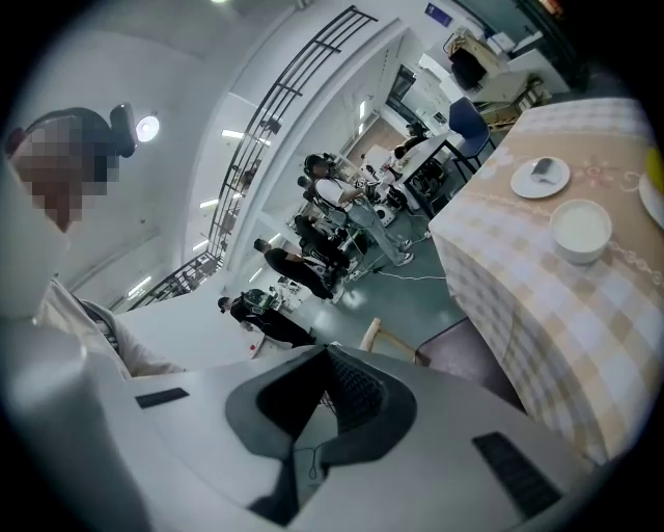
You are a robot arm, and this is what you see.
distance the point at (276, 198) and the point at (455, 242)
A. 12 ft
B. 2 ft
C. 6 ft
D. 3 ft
A
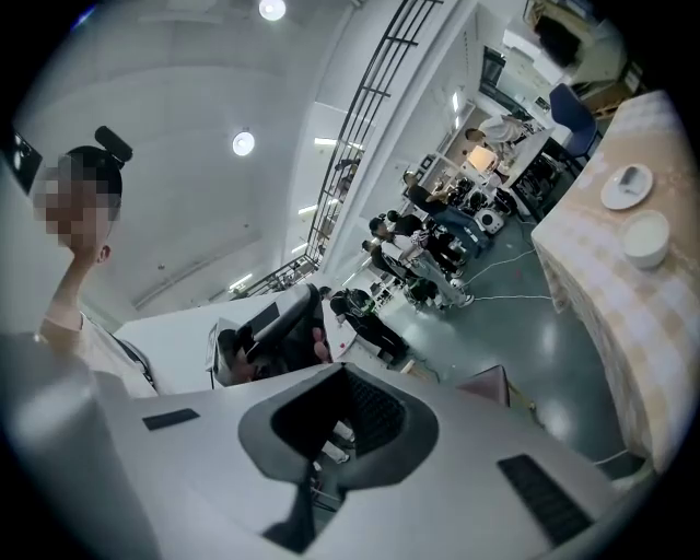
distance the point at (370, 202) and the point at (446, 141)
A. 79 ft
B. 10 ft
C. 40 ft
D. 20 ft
B
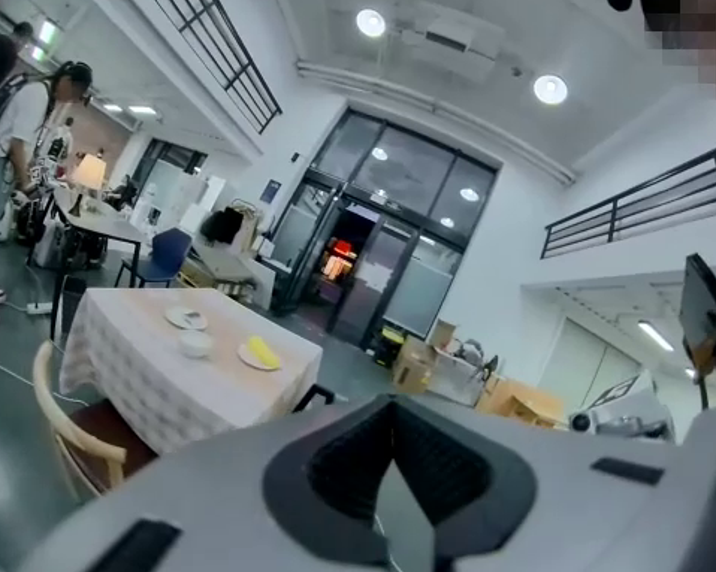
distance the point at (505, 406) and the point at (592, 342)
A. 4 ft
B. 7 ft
B
